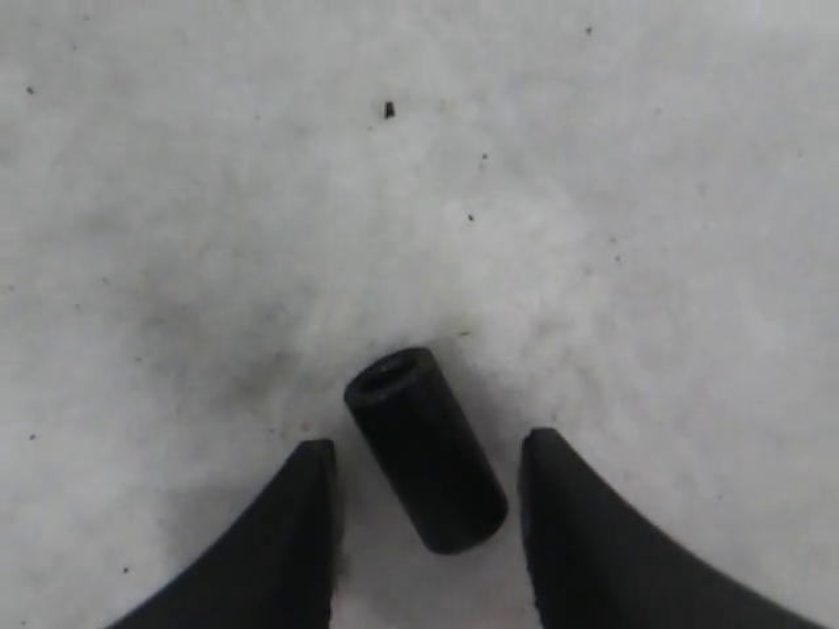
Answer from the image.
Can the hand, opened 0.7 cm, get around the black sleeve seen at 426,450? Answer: no
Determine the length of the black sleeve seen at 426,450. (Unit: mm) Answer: 39 mm
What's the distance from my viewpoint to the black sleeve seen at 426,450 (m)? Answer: 0.112 m
